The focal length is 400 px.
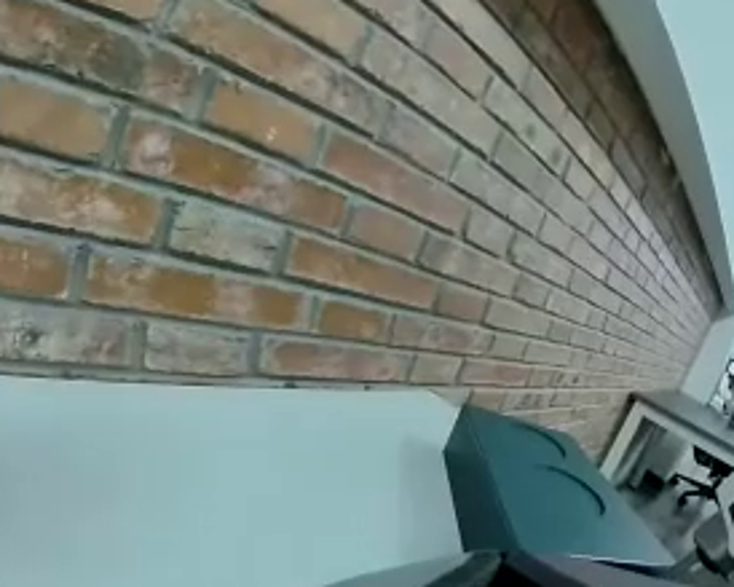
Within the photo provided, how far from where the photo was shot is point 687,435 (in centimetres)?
116.7

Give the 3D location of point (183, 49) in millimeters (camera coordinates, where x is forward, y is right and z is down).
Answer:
(346, -169, -214)

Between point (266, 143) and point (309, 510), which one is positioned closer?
point (309, 510)

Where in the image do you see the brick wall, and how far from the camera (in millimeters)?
[164, 164], 372 millimeters

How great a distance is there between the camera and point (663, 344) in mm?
1466

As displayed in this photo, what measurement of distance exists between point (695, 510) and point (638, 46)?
3.038 metres

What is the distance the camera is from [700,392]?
2.075m

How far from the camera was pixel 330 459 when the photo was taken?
384 mm

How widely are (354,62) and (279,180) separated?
0.148 m

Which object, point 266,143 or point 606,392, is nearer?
point 266,143

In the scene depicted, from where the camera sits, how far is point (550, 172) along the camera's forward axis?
65.5 cm

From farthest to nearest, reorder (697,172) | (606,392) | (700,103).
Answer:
(606,392) > (697,172) > (700,103)

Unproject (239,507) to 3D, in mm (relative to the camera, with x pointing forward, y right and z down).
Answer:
(283, -102, 154)

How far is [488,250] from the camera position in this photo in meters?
0.635

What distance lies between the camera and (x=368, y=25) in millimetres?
419

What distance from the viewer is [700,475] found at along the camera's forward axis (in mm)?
2273

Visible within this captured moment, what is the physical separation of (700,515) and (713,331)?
136.4 cm

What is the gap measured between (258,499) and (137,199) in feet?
0.911
